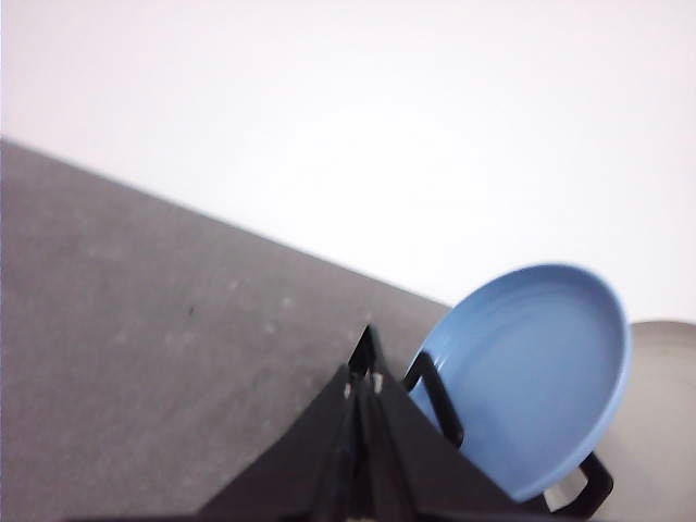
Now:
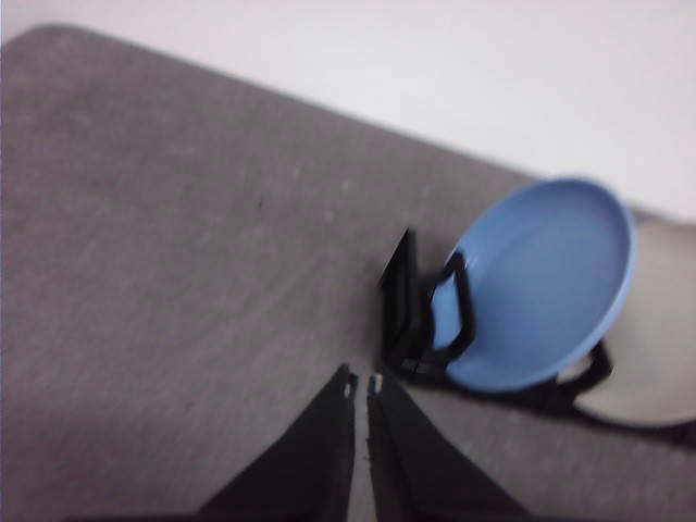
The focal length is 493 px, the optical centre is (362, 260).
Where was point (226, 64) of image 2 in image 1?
[162, 188]
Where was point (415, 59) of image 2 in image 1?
[355, 194]
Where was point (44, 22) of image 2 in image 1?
out of view
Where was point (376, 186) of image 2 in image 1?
[319, 306]
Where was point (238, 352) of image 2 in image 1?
[155, 474]
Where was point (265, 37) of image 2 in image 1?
[207, 164]
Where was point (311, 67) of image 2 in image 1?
[251, 196]
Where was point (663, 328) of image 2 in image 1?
[649, 438]
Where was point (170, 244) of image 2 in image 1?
[75, 341]
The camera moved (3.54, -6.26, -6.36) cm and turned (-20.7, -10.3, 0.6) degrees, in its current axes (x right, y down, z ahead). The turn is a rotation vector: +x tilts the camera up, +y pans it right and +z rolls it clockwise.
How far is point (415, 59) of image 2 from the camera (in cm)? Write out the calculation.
Same point in image 1: (355, 194)
Lens distortion: small
With the camera's turn undone = (355, 194) rotated by (20.7, 10.3, -0.6) degrees = (448, -9)
Parallax in y = -9 - 59 = -68 px
Pixels from centre = -9 - 260 = -269 px
Depth = (focal length · move down - pixels from centre · move ahead) / parallax = (493 · (-6.26) - (-269) · (-6.36)) / (-68) = (-3086.18 - 1710.84) / (-68) = -4797.02 / (-68) = 70.5 cm
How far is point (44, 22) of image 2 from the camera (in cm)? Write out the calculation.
Same point in image 1: out of view, so can't triangulate
Estimated depth ≈ 66.8 cm
